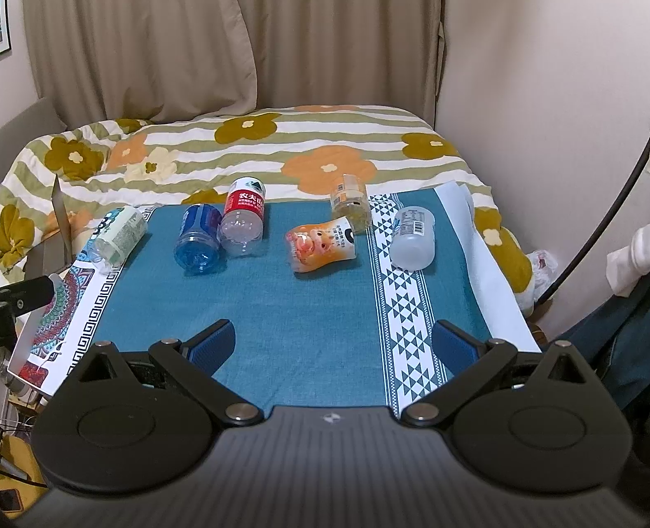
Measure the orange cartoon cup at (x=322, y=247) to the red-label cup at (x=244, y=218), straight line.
approximately 0.119m
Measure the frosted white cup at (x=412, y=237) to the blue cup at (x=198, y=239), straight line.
approximately 0.276m
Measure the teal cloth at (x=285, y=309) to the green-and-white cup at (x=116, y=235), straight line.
approximately 0.289m
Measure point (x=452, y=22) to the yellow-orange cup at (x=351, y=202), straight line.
approximately 1.207m
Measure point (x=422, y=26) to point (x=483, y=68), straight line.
approximately 0.464m
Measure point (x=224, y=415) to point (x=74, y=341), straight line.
approximately 0.440m
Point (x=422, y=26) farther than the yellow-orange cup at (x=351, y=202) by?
approximately 0.647m
